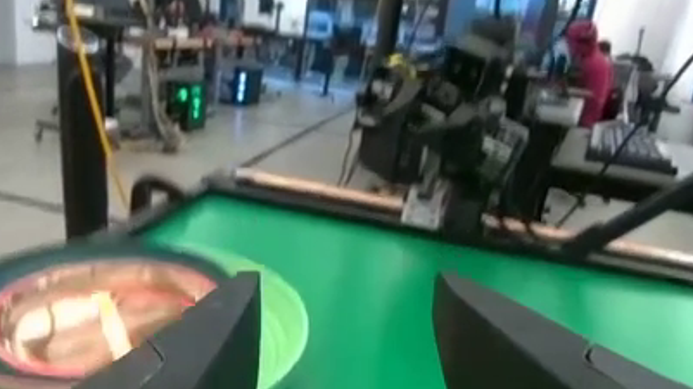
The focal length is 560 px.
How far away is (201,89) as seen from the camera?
4.896m

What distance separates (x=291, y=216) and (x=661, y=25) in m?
5.186

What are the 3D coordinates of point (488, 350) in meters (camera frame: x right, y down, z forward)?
(0.021, 0.023, 0.085)

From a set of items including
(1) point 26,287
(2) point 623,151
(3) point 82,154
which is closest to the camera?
(1) point 26,287

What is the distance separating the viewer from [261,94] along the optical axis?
5807 millimetres

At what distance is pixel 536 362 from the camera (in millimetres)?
71

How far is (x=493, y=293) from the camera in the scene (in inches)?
3.80

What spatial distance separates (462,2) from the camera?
1.138 meters

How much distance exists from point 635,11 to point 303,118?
10.027 ft

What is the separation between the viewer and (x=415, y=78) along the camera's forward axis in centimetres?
60.4

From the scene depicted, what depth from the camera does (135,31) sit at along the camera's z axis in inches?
170.41

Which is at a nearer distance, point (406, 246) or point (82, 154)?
point (406, 246)

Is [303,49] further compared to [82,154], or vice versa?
[303,49]

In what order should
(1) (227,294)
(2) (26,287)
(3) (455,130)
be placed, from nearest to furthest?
(1) (227,294) < (2) (26,287) < (3) (455,130)

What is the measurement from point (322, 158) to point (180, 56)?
5.574ft

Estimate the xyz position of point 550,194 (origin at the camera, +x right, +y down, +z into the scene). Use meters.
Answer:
(0.409, 0.001, 1.172)

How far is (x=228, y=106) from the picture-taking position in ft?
19.391

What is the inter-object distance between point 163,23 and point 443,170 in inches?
182.44

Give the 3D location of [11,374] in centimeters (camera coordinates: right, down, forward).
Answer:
(-18.5, 9.9, 28.9)

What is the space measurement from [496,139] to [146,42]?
171.40 inches

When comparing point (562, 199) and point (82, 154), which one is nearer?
point (562, 199)

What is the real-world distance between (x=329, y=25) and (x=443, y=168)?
17.124 feet

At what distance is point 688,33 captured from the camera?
4.962m
